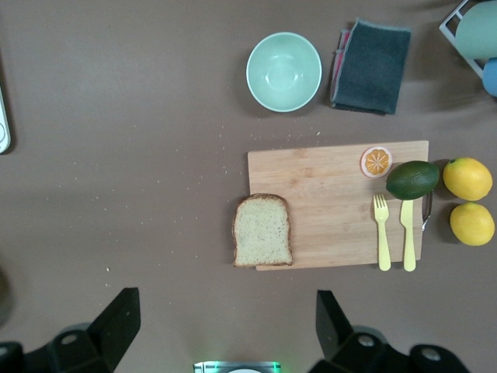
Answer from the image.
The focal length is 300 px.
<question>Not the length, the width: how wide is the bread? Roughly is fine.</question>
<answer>about 11 cm</answer>
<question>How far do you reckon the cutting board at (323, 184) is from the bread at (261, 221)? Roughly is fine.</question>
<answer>about 13 cm</answer>
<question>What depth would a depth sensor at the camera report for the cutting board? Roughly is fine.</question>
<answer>about 56 cm</answer>
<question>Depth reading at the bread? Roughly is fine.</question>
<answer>about 56 cm</answer>
